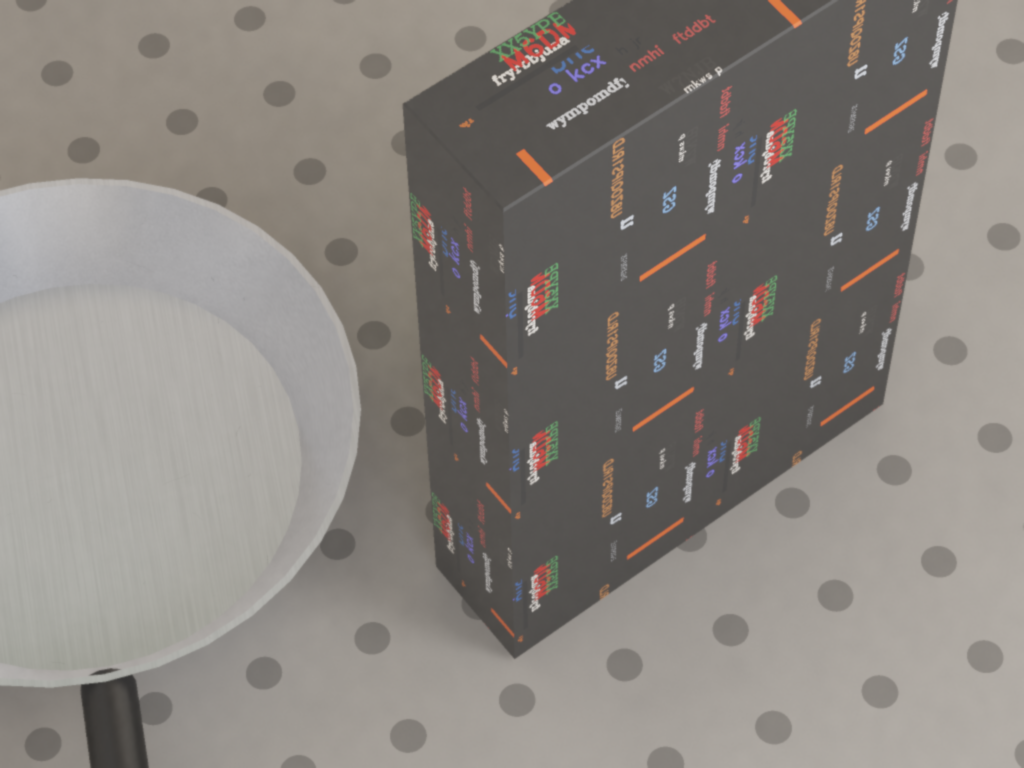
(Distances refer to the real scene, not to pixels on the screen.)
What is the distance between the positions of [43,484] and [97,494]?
23 millimetres

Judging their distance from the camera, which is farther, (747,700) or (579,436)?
(747,700)

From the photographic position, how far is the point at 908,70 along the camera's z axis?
1.039 m

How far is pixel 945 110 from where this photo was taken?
4.385 ft

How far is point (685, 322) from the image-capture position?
107.0cm

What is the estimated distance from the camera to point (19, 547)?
48.08 inches

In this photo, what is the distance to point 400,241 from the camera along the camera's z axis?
1.303 m

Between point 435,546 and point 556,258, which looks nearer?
point 556,258

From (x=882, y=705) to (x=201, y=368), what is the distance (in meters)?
0.322

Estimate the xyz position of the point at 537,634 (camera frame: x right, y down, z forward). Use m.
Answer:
(0.010, 0.101, 1.192)

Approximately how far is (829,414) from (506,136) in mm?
328

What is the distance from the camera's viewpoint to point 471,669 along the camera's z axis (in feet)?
3.919

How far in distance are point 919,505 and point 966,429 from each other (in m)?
0.043

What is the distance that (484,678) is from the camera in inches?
46.94

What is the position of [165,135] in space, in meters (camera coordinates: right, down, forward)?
(-0.156, -0.112, 1.334)

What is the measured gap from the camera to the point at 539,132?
940 mm

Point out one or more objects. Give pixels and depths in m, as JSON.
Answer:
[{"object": "box", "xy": [655, 274], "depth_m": 1.026}]
